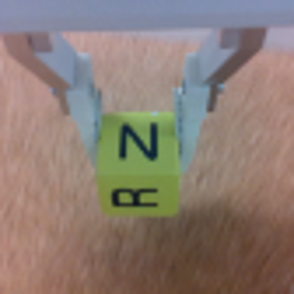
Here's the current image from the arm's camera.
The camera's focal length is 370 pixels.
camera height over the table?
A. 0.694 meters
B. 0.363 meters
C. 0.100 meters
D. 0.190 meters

D. 0.190 meters

